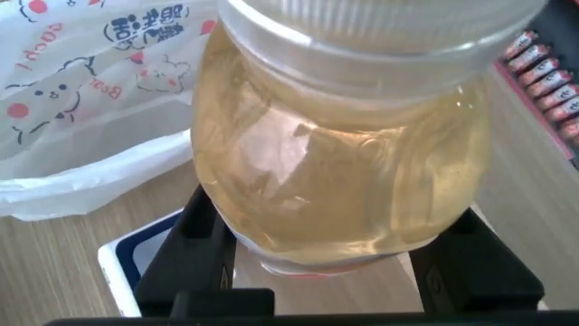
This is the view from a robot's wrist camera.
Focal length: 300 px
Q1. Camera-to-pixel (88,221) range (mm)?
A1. 311 mm.

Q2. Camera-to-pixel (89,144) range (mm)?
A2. 320 mm.

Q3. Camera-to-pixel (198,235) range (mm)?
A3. 84 mm.

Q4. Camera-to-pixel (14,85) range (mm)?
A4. 273 mm.

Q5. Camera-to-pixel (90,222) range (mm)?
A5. 311 mm.

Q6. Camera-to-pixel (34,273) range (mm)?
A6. 273 mm.

